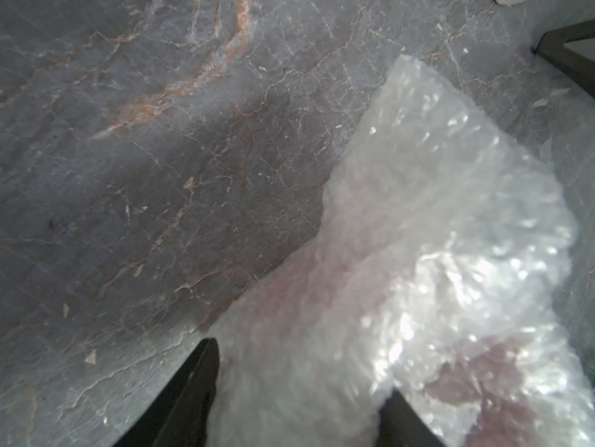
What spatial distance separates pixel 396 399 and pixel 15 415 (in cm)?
15.2

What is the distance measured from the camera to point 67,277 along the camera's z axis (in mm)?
104

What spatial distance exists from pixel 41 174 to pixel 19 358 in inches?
2.93

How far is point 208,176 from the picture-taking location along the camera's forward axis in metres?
0.13

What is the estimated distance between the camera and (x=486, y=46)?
0.702 feet

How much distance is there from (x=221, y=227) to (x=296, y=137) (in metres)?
0.07

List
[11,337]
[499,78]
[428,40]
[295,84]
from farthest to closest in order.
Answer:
[499,78]
[428,40]
[295,84]
[11,337]

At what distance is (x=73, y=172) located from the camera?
0.10 meters

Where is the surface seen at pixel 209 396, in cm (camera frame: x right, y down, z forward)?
(-3.0, 5.4, 8.3)

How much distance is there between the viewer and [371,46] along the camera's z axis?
16.6 centimetres

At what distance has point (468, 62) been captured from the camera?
0.673 ft

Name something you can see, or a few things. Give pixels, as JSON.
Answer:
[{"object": "mug", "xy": [474, 375]}]

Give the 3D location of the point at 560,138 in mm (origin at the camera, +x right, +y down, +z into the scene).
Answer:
(252, -77, 259)

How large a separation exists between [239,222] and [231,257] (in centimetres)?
1.8

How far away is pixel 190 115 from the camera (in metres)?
0.12

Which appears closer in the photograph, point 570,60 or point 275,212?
point 275,212

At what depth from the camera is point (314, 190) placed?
15.2 centimetres

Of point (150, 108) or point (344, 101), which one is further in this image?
point (344, 101)
